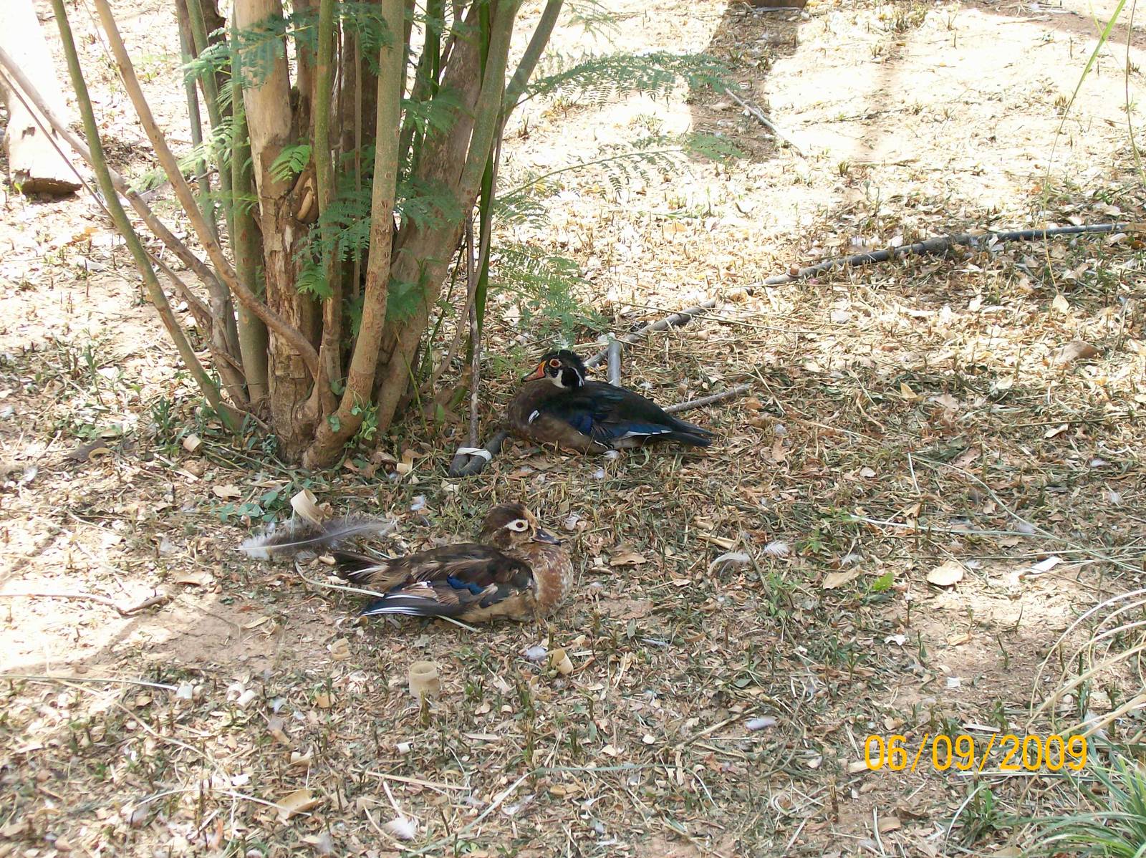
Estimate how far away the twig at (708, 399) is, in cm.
431.2
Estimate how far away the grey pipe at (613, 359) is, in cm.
431.0
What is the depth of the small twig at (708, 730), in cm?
311.6
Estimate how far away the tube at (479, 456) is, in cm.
403.7
